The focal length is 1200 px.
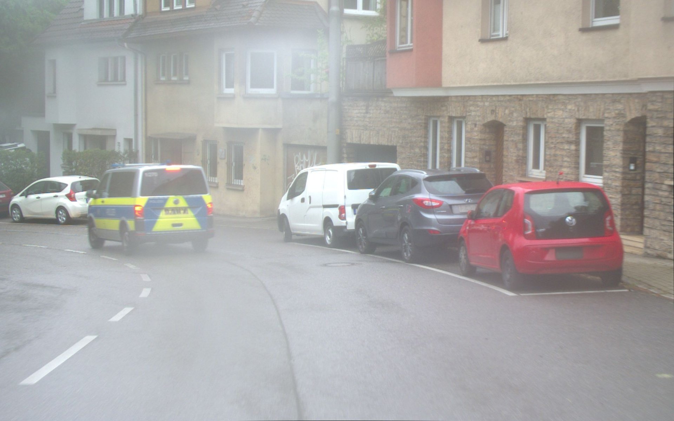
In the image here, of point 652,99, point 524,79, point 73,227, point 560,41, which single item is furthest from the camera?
point 73,227

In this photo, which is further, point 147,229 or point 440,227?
point 147,229

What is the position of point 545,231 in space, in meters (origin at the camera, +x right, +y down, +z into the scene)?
(2.85, 0.34, 16.27)

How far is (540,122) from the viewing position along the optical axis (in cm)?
2505

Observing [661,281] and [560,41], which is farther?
[560,41]

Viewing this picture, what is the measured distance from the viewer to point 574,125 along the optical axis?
76.5 feet

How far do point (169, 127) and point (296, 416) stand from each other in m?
35.0

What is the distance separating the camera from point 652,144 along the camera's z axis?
21.2 m

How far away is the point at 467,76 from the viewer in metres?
27.7

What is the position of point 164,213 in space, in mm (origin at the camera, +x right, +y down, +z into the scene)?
(-3601, 161, 25380)

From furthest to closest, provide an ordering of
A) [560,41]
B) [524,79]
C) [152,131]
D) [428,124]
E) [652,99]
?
[152,131] > [428,124] > [524,79] > [560,41] > [652,99]

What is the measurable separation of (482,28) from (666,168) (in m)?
8.39

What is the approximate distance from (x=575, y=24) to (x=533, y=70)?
6.33ft

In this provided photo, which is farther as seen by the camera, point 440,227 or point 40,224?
point 40,224

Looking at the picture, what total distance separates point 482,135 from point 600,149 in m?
4.80

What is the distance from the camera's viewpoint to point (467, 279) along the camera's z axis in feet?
59.9

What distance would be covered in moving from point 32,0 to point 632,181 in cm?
3783

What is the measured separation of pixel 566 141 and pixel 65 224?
19.2 metres

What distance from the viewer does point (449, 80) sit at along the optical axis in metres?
28.5

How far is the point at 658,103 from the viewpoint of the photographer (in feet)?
67.1

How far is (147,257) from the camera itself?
83.2 ft

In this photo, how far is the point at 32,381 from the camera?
373 inches

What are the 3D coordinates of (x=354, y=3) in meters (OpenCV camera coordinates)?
(0.60, -6.33, 37.74)
